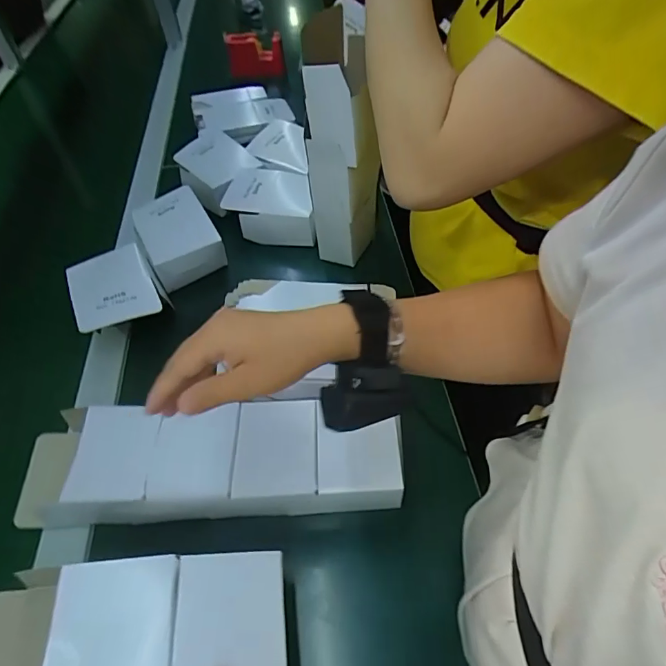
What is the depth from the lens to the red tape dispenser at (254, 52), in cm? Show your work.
Edge pixels: (227, 55), (283, 55)
True size across the line of sight ~ 14.5 cm
Size in pixels = 283 - 227 = 56 px
Focal length ~ 460 px
Distance from the camera = focal length * true size / size in pixels = 460 * 14.5 / 56 = 119.1 cm
